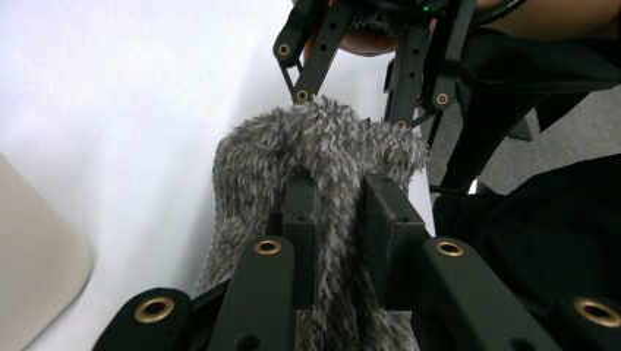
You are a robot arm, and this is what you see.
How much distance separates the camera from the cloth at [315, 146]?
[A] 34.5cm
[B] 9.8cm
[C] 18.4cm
B
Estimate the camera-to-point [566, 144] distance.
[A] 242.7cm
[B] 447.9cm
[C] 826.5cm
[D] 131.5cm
D
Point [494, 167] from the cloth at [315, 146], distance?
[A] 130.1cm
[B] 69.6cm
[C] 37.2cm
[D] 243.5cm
A
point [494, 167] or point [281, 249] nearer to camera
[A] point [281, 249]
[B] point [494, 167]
A
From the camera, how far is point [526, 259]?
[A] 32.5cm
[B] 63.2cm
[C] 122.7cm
A
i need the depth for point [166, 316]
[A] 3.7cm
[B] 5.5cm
B
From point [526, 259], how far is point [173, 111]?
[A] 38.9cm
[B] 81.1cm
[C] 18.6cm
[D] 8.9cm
A
